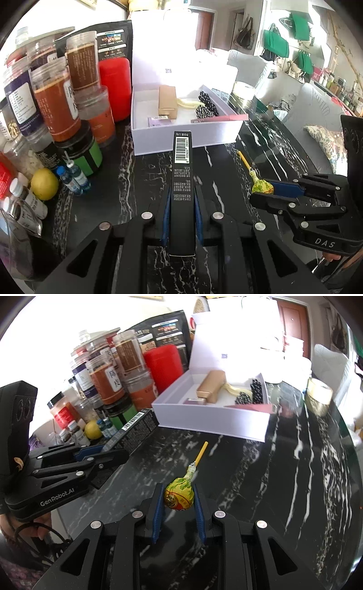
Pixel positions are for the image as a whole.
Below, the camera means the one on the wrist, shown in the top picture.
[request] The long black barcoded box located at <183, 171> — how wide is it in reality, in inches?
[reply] 0.7 inches
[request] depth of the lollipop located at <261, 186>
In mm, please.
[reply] 133 millimeters
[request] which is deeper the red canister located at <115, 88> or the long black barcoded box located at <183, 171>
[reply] the red canister
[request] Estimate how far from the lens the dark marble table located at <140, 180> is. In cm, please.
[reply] 21.7 centimeters
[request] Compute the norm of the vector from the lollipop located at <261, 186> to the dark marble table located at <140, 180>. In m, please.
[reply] 0.176 meters
